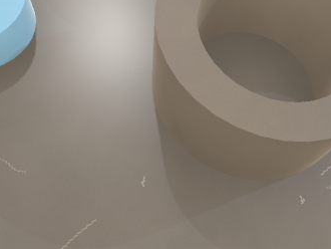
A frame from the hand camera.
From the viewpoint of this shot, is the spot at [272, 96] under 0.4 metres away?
yes
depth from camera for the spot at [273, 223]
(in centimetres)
17.0 centimetres
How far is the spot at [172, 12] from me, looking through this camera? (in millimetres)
161 millimetres
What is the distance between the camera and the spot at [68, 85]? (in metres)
0.198 metres
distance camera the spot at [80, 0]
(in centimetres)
22.3 centimetres
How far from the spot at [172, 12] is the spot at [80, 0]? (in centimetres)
8.3 centimetres
